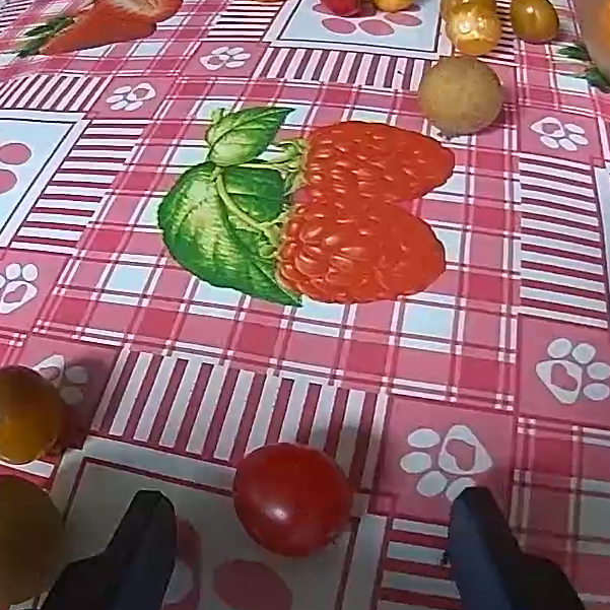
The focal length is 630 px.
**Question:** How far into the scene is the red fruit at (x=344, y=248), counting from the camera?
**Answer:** approx. 16.8 centimeters

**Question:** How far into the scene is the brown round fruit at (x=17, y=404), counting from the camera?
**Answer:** approx. 12.7 centimeters

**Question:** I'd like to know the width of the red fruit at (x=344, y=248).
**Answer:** approx. 4.4 centimeters

